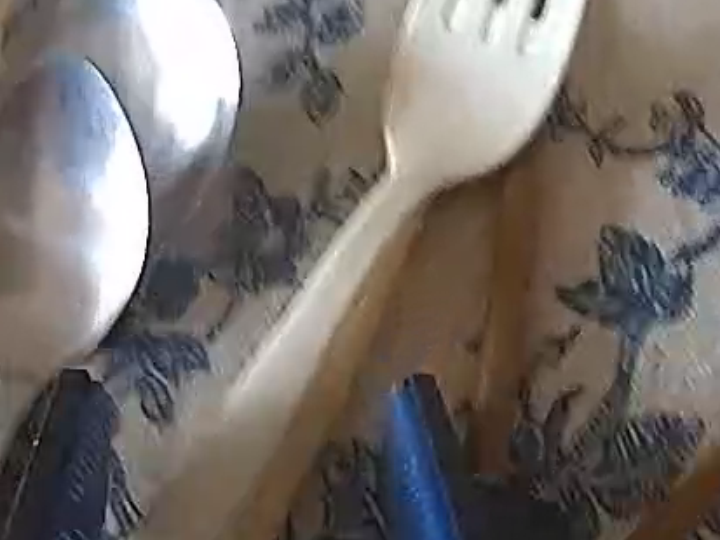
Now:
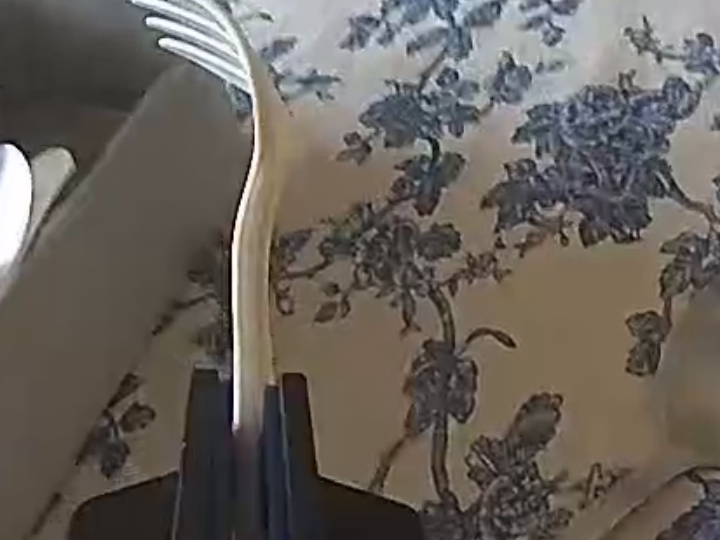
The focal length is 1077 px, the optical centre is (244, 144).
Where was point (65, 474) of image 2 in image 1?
out of view
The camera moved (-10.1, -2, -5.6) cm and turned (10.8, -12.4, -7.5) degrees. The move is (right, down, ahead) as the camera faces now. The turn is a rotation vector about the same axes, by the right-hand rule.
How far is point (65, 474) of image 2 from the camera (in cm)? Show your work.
Same point in image 1: out of view, so can't triangulate
Depth by eye ≈ 24.6 cm
